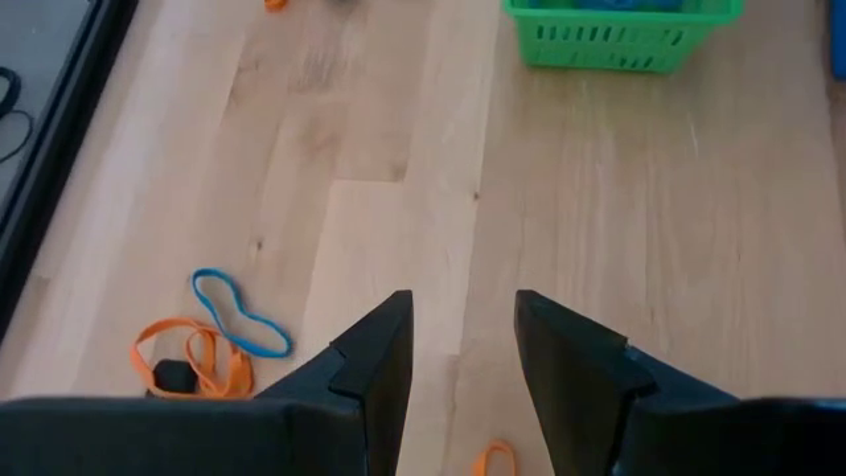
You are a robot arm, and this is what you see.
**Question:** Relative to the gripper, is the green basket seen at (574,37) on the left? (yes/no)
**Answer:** no

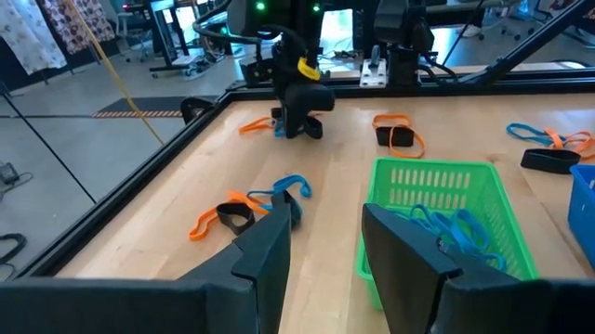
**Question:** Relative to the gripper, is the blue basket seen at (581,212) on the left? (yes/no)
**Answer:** no

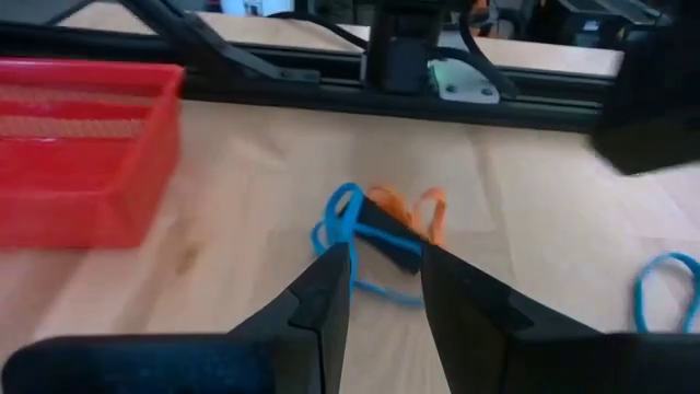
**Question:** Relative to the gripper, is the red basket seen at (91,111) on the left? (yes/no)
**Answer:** yes

